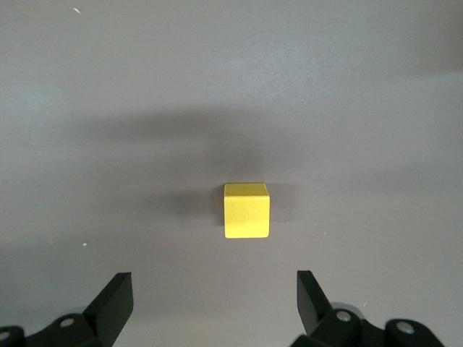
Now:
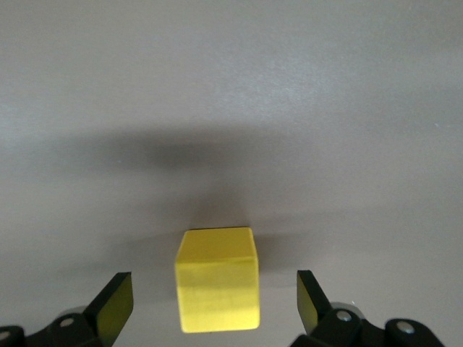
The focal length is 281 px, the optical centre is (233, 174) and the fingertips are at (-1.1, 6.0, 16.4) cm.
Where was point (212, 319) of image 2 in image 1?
[242, 230]
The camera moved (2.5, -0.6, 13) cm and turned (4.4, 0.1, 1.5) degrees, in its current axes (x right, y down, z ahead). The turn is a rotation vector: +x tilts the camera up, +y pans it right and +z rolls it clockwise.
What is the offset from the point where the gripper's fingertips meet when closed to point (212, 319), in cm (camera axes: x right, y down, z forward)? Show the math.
In image 1: (242, 230)
Lens distortion: small
With the camera's turn undone = (242, 230) rotated by (-4.4, -0.1, -1.5) degrees = (243, 253)
Shift in y = 253 - 319 = -66 px
Pixels from centre = 253 - 174 = 79 px
Depth = (focal length × move down - pixels from centre × move ahead) / shift = (281 × (-0.6) - 79 × 13) / (-66) = (-168.6 - 1027) / (-66) = -1195.6 / (-66) = 18.1 cm
Right of the camera = (x - centre x) × depth / focal length = (212 - 233) × 18.1 / 281 = -1.4 cm
Down from the camera = (y - centre y) × depth / focal length = (319 - 174) × 18.1 / 281 = 9.3 cm
Offset = (right, down, depth) - fingertips = (-1.4, 9.3, 18.1) - (-1.1, 6.0, 16.4) = (-0.3, 3.3, 1.7) cm
Between the fingers? no
